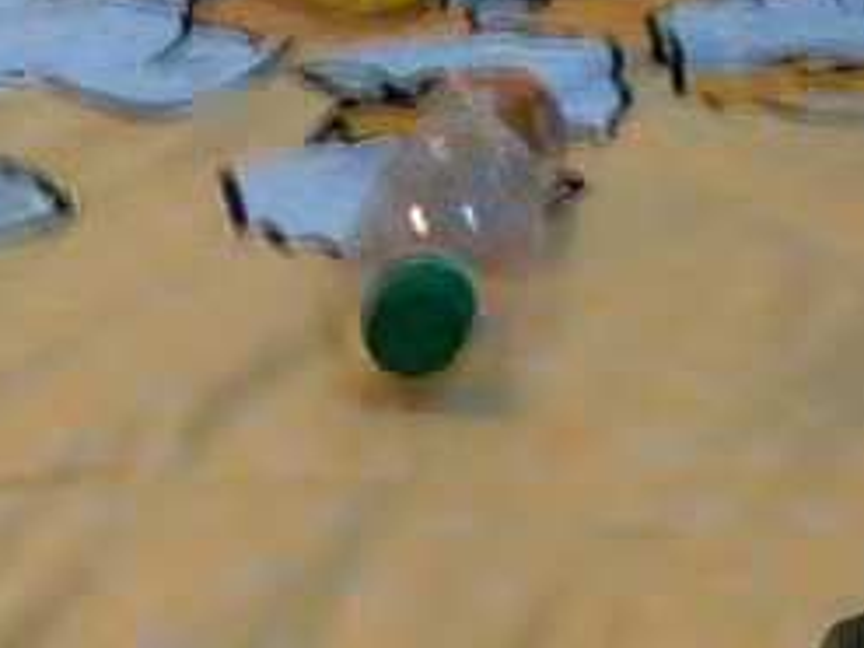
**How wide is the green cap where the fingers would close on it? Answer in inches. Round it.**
Approximately 1 in.

